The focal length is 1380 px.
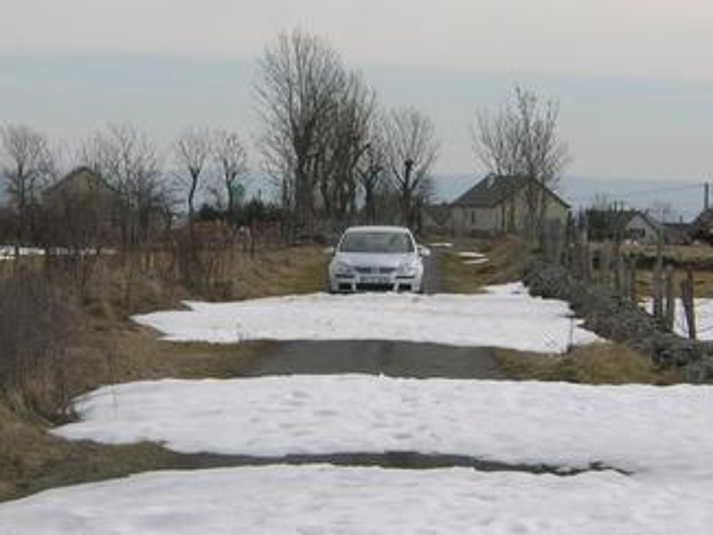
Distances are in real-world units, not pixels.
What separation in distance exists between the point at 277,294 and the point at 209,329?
9.52 meters

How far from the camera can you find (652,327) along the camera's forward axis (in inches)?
815

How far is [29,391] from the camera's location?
11.8m

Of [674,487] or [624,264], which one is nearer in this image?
[674,487]

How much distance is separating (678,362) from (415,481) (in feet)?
27.5

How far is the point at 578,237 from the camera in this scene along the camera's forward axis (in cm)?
3245

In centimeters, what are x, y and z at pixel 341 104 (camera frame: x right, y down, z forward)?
(-77, -804, 6825)

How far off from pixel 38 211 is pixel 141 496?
57.6 ft

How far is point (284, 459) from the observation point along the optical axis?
33.3ft

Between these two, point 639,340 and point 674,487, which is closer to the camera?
point 674,487

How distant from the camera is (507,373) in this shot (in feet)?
53.9

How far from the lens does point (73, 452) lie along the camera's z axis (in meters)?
10.3

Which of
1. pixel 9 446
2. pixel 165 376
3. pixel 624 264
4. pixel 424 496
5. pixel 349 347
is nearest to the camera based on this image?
pixel 424 496

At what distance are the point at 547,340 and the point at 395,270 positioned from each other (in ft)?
26.5

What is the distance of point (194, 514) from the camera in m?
7.65

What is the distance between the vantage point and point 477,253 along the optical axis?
7115 centimetres

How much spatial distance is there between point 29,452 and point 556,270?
26.6 metres

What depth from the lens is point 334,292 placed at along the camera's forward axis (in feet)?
93.8

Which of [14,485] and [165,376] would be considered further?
[165,376]

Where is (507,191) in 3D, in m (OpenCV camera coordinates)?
(8.13, -4.06, 75.01)

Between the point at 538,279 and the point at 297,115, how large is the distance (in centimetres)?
2820

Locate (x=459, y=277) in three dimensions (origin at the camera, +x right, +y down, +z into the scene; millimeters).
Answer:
(3310, 326, 44648)

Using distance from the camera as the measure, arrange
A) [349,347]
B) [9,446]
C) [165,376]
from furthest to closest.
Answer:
[349,347] → [165,376] → [9,446]
